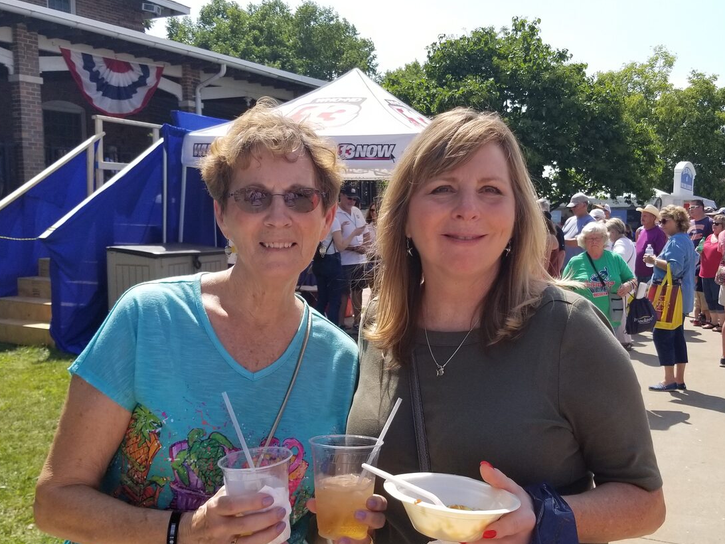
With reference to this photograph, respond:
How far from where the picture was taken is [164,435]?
1.72 metres

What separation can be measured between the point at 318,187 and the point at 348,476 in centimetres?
80

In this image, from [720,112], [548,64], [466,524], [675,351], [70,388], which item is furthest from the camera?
[720,112]

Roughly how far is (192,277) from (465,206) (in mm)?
764

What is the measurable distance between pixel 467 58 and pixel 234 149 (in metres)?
26.2

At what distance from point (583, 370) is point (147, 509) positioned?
3.37ft

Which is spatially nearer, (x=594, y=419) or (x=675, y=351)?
(x=594, y=419)

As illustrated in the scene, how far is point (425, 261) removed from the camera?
1.89 m

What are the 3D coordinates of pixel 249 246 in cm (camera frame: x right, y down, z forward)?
(-29, -7, 190)

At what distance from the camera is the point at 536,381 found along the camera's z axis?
1.59 metres

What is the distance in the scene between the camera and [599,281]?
6.47 meters

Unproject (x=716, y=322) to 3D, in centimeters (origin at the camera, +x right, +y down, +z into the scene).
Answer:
(564, 80, 1099)

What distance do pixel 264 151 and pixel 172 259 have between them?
701 cm

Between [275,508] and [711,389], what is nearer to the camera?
[275,508]

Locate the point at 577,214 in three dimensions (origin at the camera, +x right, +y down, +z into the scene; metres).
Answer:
(3.04, -0.81, 9.92)

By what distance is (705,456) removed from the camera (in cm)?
543

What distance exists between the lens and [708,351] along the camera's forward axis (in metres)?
9.66

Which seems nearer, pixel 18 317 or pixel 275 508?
pixel 275 508

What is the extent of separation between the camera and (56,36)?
1293 cm

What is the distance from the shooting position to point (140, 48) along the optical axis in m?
13.8

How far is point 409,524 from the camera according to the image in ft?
5.70

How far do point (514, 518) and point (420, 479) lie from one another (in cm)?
26

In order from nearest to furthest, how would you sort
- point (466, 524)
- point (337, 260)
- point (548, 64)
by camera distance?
point (466, 524), point (337, 260), point (548, 64)
